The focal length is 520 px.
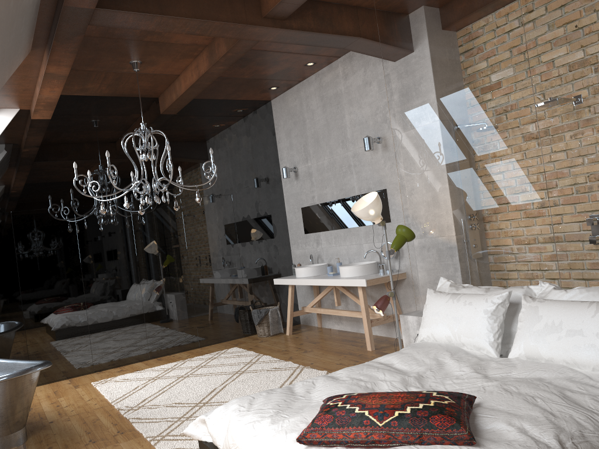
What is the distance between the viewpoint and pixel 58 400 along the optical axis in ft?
16.8

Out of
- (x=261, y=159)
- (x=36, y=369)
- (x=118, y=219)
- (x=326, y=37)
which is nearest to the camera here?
(x=36, y=369)

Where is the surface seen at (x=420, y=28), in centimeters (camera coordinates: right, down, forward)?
(100, -161, 428)

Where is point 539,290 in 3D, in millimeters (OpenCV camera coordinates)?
(1551, 426, 3360)

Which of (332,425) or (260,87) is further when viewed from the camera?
(260,87)

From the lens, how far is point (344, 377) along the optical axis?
318 cm

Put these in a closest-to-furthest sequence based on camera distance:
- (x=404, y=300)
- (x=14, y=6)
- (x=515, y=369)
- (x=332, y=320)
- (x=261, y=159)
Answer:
1. (x=515, y=369)
2. (x=14, y=6)
3. (x=404, y=300)
4. (x=332, y=320)
5. (x=261, y=159)

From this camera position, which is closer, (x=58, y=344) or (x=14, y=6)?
(x=14, y=6)

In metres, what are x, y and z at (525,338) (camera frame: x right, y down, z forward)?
(1.31, 0.66, 3.01)

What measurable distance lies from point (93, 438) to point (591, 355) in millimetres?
3396

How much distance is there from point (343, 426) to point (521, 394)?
0.89 m

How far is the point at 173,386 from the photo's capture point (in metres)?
5.03

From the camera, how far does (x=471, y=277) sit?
409 centimetres

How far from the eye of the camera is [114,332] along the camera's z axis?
6.33m

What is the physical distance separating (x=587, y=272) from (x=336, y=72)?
13.0 feet

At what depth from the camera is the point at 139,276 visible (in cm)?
654

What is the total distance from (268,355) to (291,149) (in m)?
3.02

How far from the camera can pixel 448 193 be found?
4.20 meters

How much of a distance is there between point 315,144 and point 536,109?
12.1 feet

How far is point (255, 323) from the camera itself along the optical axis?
22.8 feet

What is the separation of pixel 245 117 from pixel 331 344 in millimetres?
3509

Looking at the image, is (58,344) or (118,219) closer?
(58,344)

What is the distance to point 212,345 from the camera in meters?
6.95
